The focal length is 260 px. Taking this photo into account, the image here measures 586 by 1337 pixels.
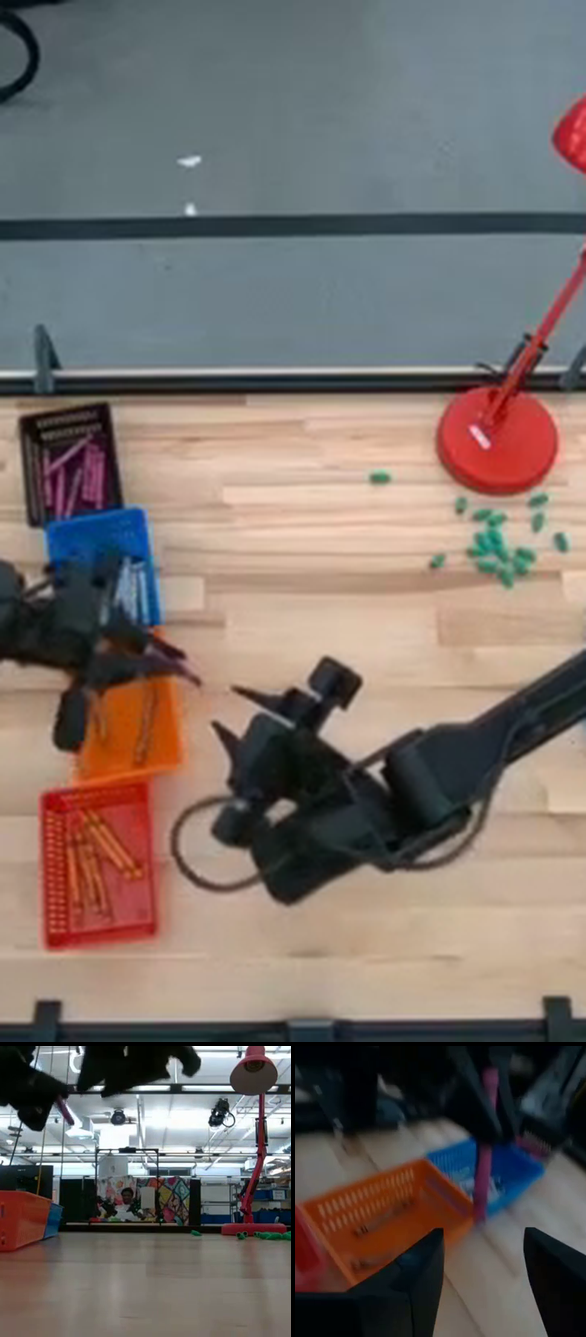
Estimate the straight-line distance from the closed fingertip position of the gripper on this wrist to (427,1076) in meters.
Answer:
0.104

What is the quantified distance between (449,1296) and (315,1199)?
0.540ft

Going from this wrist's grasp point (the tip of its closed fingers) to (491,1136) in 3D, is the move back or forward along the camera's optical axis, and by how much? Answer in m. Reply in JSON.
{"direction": "forward", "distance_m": 0.028}

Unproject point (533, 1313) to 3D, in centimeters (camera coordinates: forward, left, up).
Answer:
(27.6, -10.1, -13.3)

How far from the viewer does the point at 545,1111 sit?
2923mm

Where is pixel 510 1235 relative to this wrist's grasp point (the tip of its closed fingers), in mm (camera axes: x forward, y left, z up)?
(242, -76, -41)

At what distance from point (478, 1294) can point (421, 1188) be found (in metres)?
0.153

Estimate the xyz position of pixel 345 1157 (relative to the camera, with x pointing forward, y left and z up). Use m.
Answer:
(0.394, 0.138, 0.050)

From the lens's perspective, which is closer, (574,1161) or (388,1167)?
(388,1167)

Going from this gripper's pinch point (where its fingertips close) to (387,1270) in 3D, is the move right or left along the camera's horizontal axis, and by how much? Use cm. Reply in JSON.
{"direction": "left", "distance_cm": 3.2}

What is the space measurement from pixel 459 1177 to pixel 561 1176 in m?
0.216

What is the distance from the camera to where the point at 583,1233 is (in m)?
0.383

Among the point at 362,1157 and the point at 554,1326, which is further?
the point at 362,1157

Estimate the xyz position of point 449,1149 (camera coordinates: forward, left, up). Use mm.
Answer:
(372, -14, 60)

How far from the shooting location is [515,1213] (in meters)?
0.383

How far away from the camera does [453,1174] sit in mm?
401

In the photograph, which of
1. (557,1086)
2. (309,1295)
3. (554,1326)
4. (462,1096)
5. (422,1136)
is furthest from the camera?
(557,1086)

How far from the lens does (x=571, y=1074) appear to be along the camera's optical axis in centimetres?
297.3

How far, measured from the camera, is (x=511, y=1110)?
0.472 ft

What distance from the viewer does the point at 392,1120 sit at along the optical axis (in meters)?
0.451

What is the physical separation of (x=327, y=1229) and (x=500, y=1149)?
275mm

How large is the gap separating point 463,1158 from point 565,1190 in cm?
20.1

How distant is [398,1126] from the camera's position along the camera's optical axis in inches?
18.38

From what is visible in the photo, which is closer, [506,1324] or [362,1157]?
[506,1324]

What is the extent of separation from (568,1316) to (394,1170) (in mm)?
266

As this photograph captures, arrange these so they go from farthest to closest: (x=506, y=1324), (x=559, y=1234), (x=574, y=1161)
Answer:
(x=574, y=1161) → (x=559, y=1234) → (x=506, y=1324)

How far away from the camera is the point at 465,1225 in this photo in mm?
270
